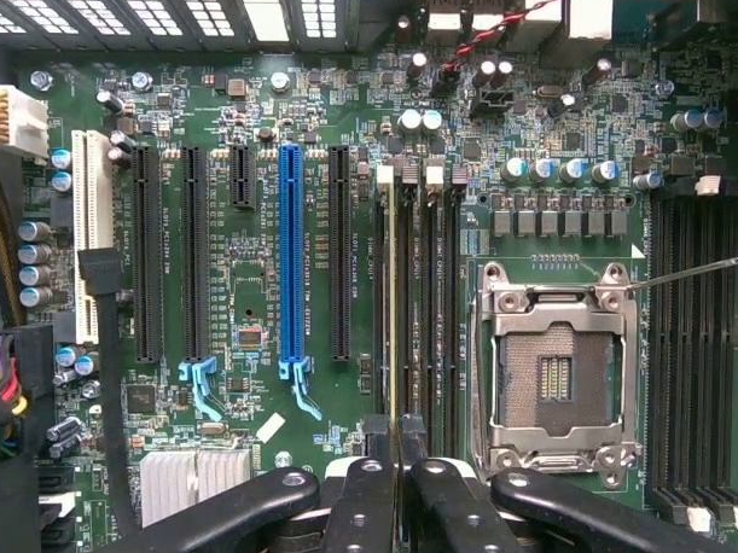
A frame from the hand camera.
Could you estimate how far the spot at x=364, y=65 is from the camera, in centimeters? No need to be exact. 21 cm
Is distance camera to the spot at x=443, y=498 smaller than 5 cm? no
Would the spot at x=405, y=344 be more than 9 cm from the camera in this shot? yes
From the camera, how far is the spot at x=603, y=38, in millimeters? 183 mm
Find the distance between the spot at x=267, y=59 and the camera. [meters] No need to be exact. 0.21 m
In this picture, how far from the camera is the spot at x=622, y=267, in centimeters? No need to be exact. 22 cm
